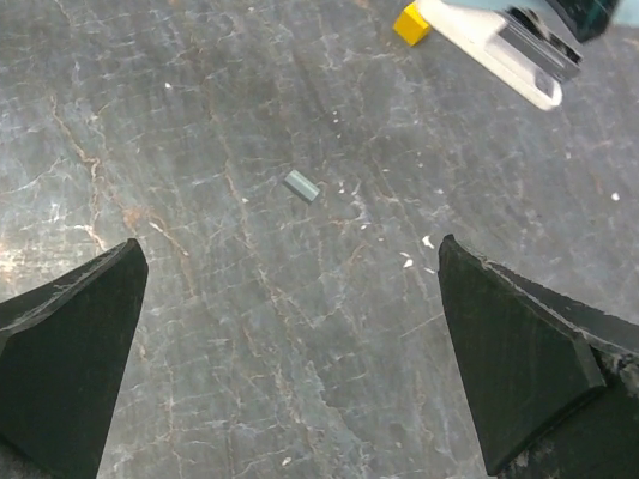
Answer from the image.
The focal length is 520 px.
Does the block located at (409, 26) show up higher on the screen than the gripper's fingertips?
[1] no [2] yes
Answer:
2
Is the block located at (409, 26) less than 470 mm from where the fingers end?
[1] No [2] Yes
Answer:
2
